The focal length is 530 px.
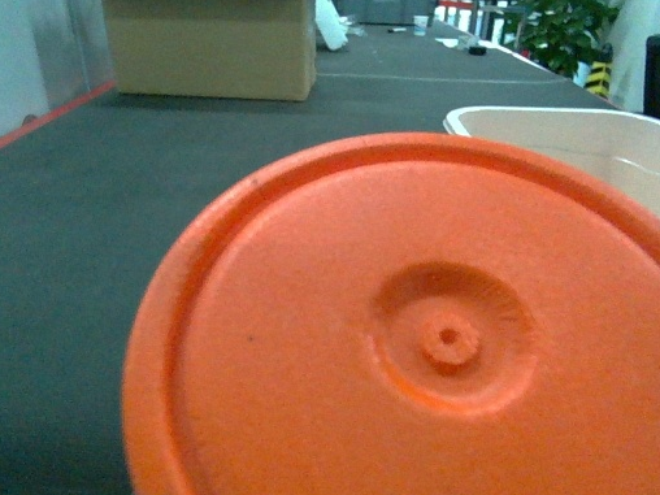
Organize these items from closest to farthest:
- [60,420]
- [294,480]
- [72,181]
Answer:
1. [294,480]
2. [60,420]
3. [72,181]

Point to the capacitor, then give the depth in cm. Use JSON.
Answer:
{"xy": [441, 368], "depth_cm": 7.2}

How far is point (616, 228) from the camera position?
7.9cm

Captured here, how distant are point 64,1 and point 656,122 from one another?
1207mm

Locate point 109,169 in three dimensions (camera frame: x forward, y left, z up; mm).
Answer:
(826, 347, 123)

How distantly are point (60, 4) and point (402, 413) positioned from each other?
4.515 feet

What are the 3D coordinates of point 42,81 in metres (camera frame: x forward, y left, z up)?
(1.101, 0.603, 0.349)

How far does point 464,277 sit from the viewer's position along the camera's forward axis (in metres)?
0.078

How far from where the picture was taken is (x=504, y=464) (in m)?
0.065

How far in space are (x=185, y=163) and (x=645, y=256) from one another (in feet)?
2.769

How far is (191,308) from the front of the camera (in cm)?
7.4

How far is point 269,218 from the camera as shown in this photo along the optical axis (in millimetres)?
80

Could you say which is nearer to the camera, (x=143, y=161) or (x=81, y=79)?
(x=143, y=161)

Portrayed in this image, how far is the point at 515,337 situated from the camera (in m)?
0.075

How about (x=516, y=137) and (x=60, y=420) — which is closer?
(x=60, y=420)

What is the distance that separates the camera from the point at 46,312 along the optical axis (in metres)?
0.487

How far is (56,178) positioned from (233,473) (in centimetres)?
83.6

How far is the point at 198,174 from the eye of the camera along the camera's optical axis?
819 mm
